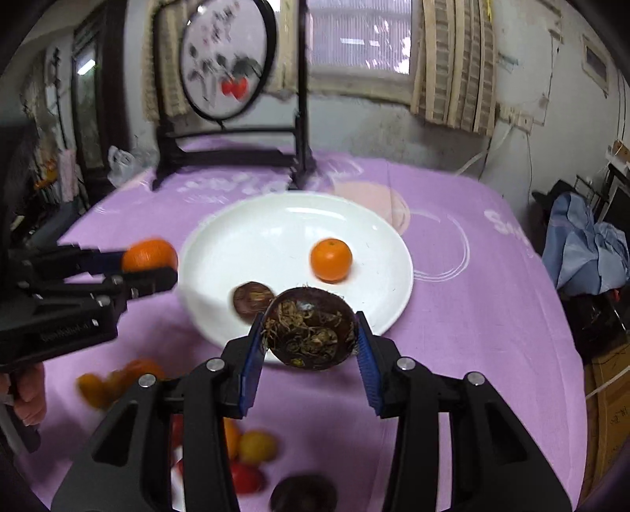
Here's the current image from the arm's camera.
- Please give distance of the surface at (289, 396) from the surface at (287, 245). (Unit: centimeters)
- roughly 18.2 centimeters
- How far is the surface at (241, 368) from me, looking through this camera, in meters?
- About 0.075 meters from the camera.
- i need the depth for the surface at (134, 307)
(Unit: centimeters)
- 22.5 centimeters, roughly.
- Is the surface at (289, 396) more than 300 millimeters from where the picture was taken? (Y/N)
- N.
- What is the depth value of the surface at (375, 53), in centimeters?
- 71.2 centimeters from the camera.
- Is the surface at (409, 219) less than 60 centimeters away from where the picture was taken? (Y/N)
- Y.
